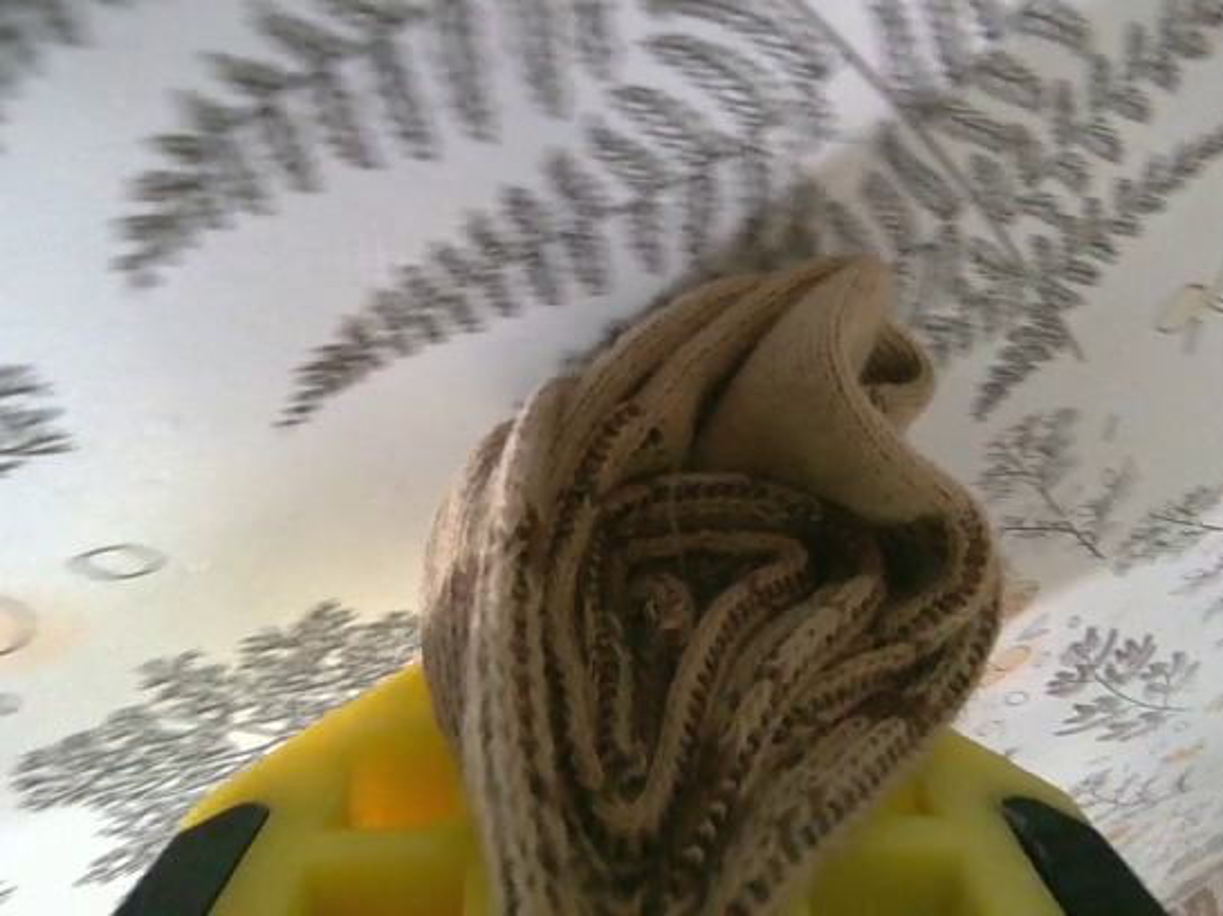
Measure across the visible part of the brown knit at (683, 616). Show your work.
Real span ≈ 5.2 cm
Endpoints: (434, 695), (984, 523)
Apparent span = sqrt((984 - 434)^2 + (695 - 523)^2) = 576 px
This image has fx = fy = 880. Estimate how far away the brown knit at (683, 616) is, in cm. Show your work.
Distance = focal length * real span / apparent span = 880 * 5.2 / 576 = 7.9 cm
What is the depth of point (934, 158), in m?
0.085
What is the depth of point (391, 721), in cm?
7.6
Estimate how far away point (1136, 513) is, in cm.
15.4
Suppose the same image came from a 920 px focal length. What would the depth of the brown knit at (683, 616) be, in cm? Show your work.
Distance = focal length * real span / apparent span = 920 * 5.2 / 576 = 8.3 cm
